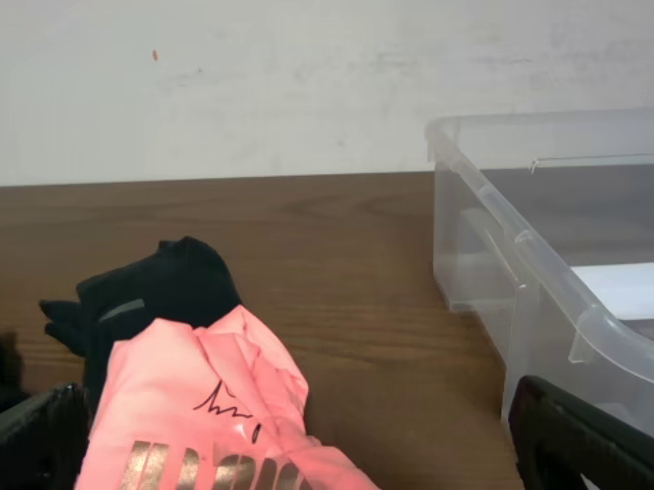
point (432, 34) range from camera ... 53.5 cm
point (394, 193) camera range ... 56.3 cm
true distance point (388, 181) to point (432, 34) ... 18.2 cm
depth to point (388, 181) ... 59.6 cm
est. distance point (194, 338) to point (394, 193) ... 37.4 cm
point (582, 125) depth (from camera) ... 37.2 cm
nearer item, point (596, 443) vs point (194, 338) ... Point (596, 443)
